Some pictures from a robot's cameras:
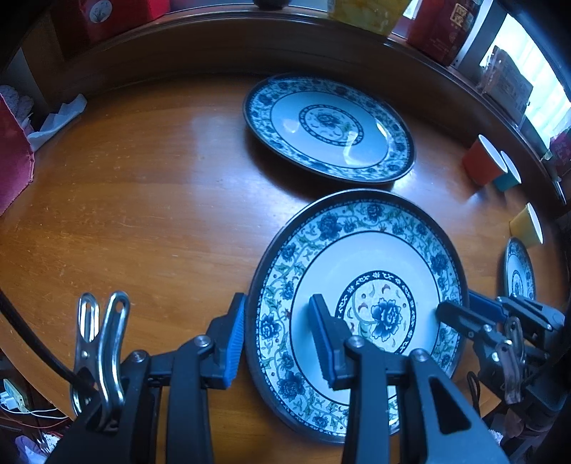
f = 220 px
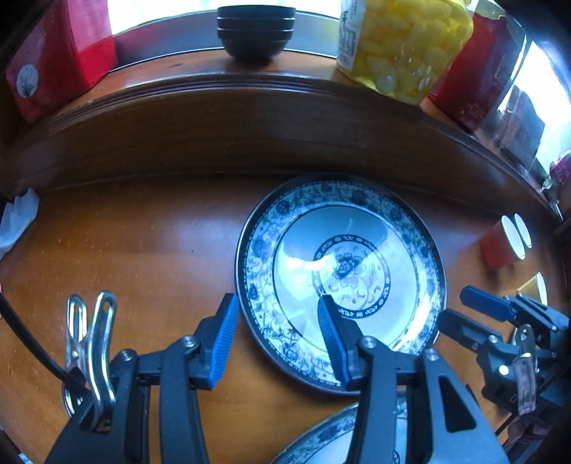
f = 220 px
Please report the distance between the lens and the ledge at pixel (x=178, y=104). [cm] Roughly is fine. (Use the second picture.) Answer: Approximately 15 centimeters
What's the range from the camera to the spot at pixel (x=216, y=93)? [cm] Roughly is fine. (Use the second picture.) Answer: Approximately 15 centimeters
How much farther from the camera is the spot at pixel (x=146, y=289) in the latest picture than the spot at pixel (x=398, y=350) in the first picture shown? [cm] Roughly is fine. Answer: 3 centimeters
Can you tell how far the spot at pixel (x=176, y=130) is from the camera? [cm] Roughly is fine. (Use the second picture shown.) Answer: Approximately 17 centimeters
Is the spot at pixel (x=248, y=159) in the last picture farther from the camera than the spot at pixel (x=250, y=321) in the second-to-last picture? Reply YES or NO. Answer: YES
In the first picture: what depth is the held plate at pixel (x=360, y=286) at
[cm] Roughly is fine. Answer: Approximately 14 centimeters
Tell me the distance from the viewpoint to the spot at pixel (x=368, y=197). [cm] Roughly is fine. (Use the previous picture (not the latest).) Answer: Approximately 14 centimeters
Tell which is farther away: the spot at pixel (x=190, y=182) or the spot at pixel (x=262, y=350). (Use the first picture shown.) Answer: The spot at pixel (x=190, y=182)
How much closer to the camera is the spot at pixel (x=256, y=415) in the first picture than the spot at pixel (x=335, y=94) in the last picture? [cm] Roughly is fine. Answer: 5 centimeters
